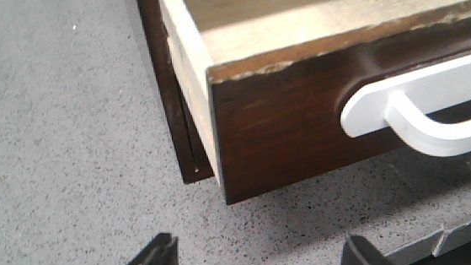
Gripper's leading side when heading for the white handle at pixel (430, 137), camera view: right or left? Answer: Right
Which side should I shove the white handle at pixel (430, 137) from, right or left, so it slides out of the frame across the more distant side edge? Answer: Right
